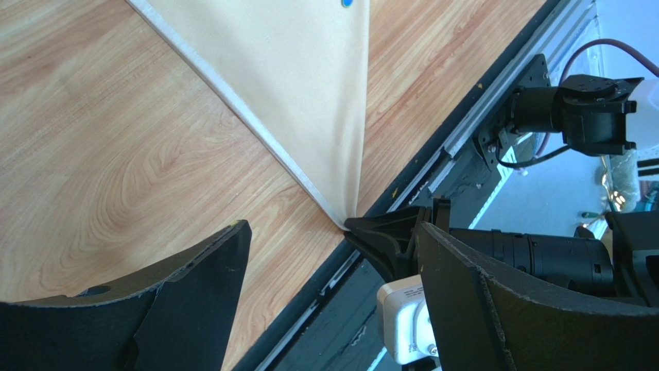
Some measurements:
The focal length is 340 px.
The napkin at <294, 77> — how far ahead of the fingertips along the approach axis in m?
0.179

Is the gripper's aim off the napkin at <294, 77> by no more than 0.03 m? Answer yes or no.
No

